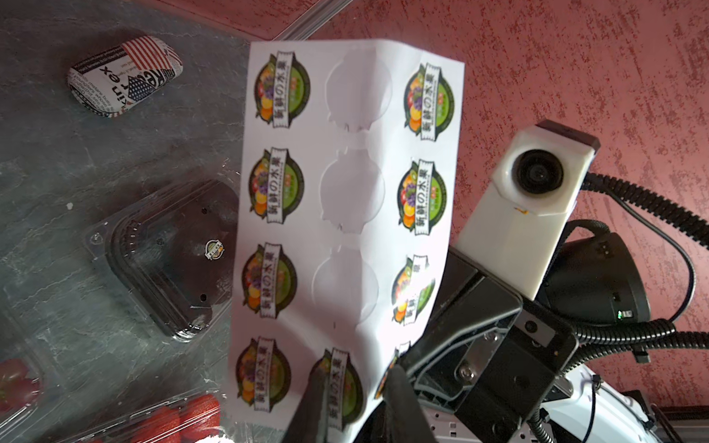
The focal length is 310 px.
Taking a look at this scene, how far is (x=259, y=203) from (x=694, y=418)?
894mm

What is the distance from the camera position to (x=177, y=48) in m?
0.51

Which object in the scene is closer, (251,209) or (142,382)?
(251,209)

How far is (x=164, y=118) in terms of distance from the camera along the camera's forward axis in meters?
0.45

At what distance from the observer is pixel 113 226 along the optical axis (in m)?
0.31

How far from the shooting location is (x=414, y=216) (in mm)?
90

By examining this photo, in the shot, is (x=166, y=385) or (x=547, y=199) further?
(x=166, y=385)

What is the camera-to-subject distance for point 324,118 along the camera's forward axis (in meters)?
0.09

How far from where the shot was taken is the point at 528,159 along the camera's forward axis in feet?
0.47

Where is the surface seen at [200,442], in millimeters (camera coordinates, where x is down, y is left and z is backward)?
(207, 154, -321)

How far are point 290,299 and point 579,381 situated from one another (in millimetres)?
341

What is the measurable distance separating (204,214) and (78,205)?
4.92 inches

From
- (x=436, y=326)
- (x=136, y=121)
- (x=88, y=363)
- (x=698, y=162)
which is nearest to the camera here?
(x=436, y=326)

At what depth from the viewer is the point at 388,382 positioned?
0.09 m

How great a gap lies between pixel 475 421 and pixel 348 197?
5.47 inches

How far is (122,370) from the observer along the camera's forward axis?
13.29 inches

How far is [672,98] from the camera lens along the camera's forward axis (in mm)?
500

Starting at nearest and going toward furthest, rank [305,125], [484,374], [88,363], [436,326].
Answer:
[305,125]
[436,326]
[484,374]
[88,363]

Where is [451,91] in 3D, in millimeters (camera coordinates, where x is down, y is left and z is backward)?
(-36, -29, -89)

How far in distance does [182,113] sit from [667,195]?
831mm

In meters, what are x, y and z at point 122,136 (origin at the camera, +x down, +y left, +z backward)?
(-0.104, 0.300, -0.399)

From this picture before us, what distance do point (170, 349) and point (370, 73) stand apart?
420mm

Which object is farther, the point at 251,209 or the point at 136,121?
the point at 136,121
